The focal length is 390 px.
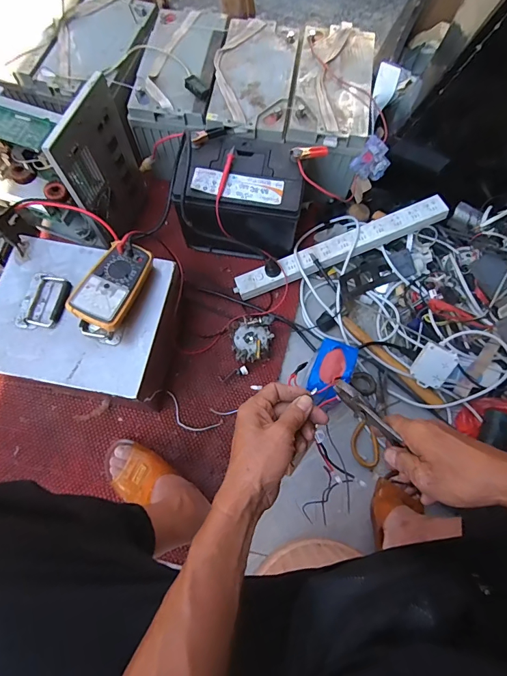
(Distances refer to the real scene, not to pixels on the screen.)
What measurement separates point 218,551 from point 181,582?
0.039m

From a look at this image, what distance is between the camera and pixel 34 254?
737 millimetres

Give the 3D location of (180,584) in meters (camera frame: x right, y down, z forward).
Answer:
(-0.063, 0.212, 0.334)

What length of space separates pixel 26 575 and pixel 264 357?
554 mm

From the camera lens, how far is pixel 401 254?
862 millimetres

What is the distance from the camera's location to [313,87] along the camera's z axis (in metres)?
0.824

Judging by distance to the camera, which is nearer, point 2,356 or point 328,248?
point 2,356

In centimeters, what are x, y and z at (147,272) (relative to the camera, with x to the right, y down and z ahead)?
(-19.2, -11.9, 70.1)

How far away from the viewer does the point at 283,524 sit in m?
0.761

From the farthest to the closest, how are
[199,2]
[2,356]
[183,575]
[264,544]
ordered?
1. [199,2]
2. [264,544]
3. [2,356]
4. [183,575]

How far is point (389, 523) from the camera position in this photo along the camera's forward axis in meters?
0.652

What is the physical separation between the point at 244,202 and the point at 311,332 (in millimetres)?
313

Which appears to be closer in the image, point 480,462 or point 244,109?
point 480,462

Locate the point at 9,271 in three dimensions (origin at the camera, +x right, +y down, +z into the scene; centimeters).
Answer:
(-45.2, -12.4, 72.0)

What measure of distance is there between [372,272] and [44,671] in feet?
2.771

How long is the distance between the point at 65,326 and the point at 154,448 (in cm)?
29.6

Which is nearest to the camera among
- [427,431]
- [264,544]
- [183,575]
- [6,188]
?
[183,575]

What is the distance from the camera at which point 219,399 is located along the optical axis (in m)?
0.822

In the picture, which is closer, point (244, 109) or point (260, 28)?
point (244, 109)

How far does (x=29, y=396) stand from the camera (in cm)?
81.4

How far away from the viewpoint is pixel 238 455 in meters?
0.400

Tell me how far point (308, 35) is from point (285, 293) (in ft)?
1.936

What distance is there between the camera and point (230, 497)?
1.241 feet
